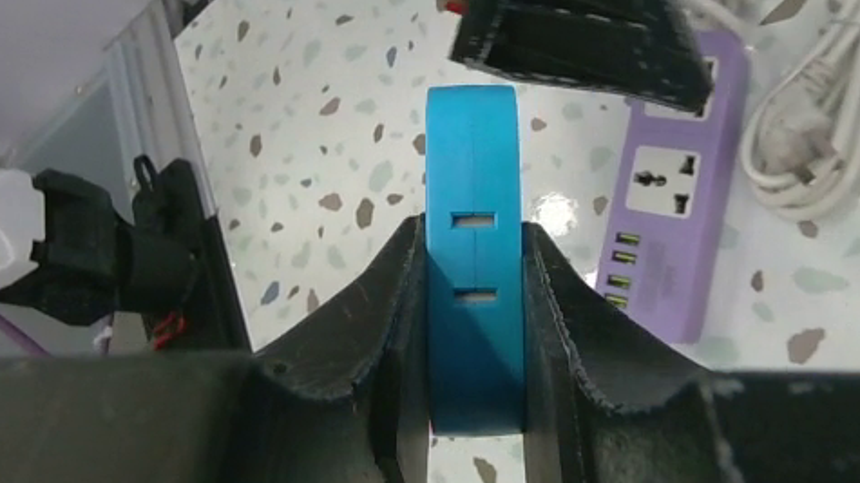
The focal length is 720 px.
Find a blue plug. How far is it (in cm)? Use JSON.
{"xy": [473, 161], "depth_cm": 12.4}
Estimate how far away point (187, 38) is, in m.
0.664
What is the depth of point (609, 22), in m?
0.216
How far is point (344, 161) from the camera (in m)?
0.516
